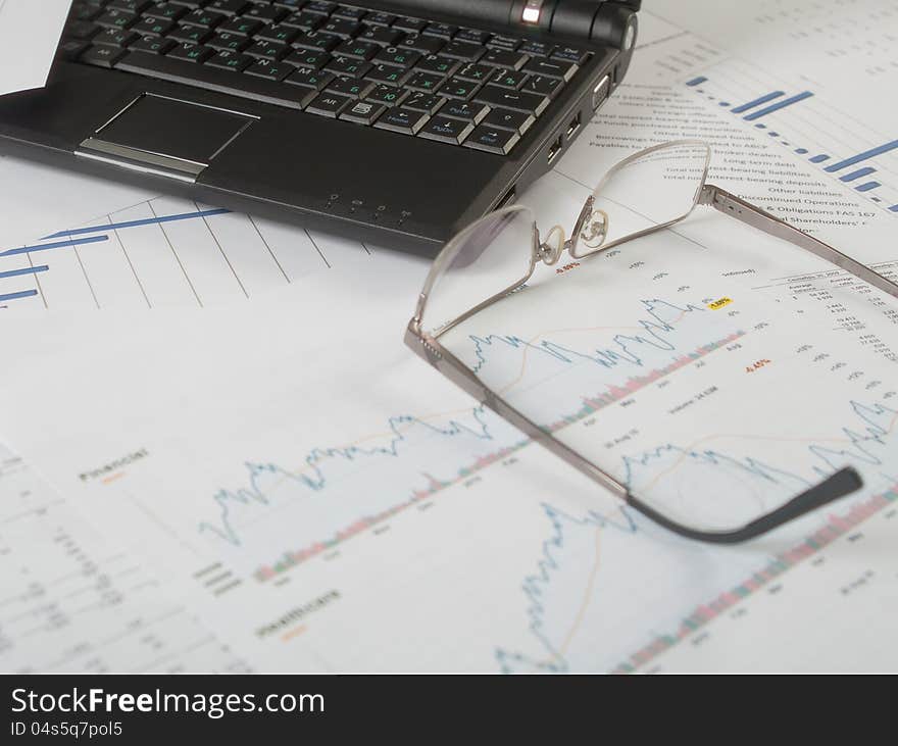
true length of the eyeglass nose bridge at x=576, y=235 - 2.2 centimetres.
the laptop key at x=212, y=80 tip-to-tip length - 6.2 centimetres.
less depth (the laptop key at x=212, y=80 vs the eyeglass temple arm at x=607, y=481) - The eyeglass temple arm.
